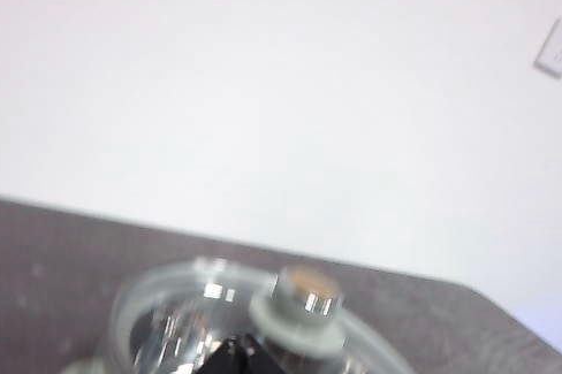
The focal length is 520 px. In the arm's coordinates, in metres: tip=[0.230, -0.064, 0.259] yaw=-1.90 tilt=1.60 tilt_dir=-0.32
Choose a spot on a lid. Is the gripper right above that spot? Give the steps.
Lid: pixel (176, 313)
Spot straight below the gripper: below the image
Error right in the image ~ -0.008 m
Error up in the image ~ 0.235 m
Image right, in the arm's axes = (cos(yaw), sin(yaw)) = (cos(-1.90), sin(-1.90)) = (-0.323, -0.946)
Image up, in the arm's axes = (-sin(yaw), cos(yaw)) = (0.946, -0.323)
Move = error right * image right + error up * image up = -0.008 * (-0.323, -0.946) + 0.235 * (0.946, -0.323) = (0.225, -0.068) m
Goal = tip + move = (0.230, -0.064) + (0.225, -0.068) = (0.455, -0.132) m
Length of the move = sqrt(0.225**2 + (-0.068)**2) = 0.235 m
Lined up (within 0.02 m)? 0.235 >= 0.02, so no
